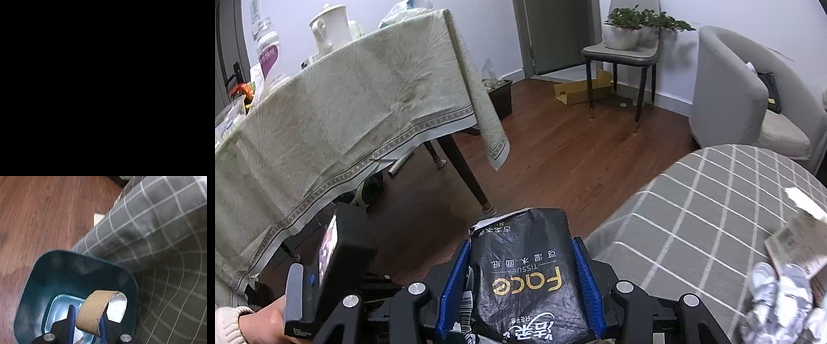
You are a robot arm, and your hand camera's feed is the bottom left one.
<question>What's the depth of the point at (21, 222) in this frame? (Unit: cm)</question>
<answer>63.3 centimetres</answer>
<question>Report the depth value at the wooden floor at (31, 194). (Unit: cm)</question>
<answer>74.4 centimetres</answer>
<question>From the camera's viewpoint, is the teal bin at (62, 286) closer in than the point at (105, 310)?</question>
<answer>no</answer>
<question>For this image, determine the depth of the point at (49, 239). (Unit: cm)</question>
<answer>62.9 centimetres</answer>
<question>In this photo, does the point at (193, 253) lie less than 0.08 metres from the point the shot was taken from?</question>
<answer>no</answer>
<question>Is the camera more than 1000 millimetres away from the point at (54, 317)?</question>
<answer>no</answer>
